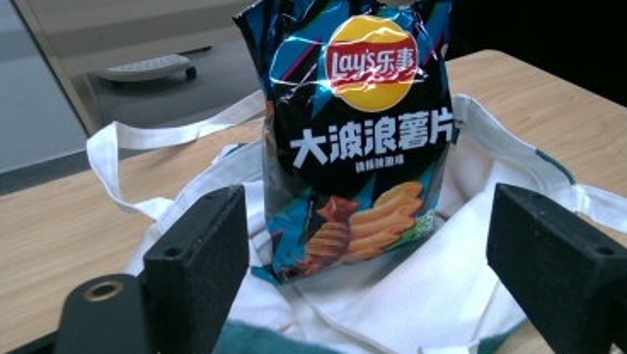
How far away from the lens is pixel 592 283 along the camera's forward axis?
6.4 centimetres

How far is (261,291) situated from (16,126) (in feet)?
4.371

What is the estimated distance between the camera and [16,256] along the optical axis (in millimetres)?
337

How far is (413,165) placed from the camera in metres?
0.246

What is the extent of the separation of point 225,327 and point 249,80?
1.792 m

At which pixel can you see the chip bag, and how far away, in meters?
[353,128], 0.227 meters

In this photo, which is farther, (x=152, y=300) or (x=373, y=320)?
(x=373, y=320)

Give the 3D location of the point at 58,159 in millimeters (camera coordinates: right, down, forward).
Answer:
(-904, -63, 1353)

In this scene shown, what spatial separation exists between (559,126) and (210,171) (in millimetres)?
434

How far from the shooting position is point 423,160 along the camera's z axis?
0.247m

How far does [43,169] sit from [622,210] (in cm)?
159.9

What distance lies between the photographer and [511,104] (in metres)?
0.502

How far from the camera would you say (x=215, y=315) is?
7.9cm

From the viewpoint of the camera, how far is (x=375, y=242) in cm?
26.2

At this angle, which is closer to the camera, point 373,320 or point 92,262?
point 373,320

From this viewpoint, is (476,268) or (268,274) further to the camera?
(268,274)

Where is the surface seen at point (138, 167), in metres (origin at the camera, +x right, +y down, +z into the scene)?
(-0.196, -0.010, 0.424)

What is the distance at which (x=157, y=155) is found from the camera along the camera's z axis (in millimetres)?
438
